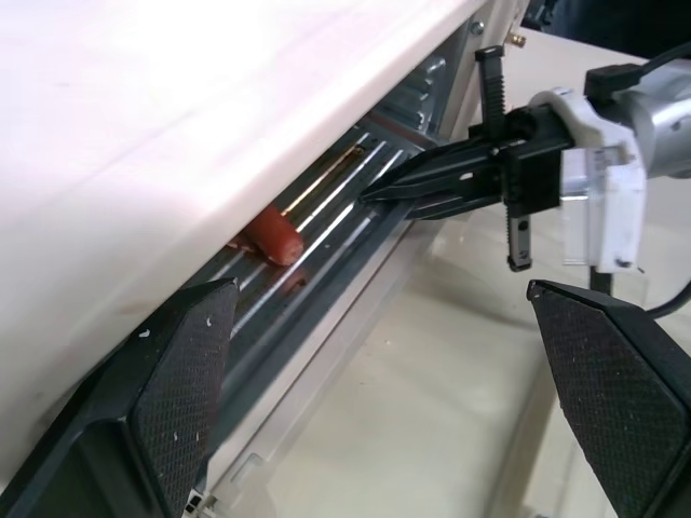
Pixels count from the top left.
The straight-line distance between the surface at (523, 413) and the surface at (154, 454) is 8.8 in.
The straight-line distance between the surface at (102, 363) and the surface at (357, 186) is 7.4 in.
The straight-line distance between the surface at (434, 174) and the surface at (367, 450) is 5.8 in.
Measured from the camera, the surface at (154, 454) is 2.5 in away.
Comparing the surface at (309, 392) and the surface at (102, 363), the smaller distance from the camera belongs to the surface at (102, 363).
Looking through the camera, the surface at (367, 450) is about 8.7 in away.
